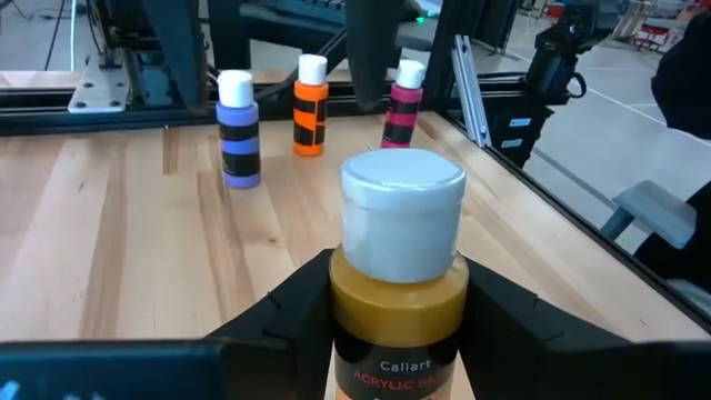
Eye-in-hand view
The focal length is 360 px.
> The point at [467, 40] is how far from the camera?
47.3 centimetres
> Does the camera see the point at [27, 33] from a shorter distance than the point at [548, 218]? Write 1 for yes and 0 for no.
0
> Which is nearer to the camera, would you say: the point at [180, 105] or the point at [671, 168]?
The point at [180, 105]
